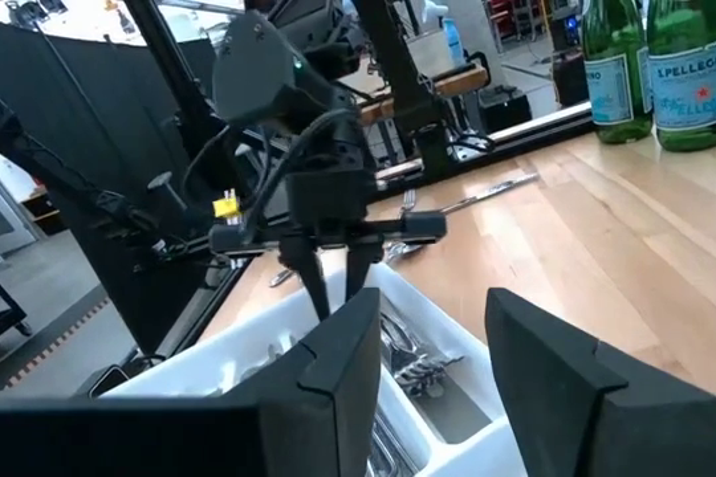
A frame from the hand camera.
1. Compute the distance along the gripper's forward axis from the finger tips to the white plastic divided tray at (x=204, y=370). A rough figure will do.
Looks like 25cm.
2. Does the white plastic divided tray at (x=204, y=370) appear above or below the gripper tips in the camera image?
The white plastic divided tray at (x=204, y=370) appears below the gripper tips in the camera image.
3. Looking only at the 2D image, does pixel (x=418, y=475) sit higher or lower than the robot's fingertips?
Pixel (x=418, y=475) is lower in the 2D image.
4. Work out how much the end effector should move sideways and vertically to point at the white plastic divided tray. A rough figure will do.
Needs 20cm to the left and 22cm down to point at the white plastic divided tray.
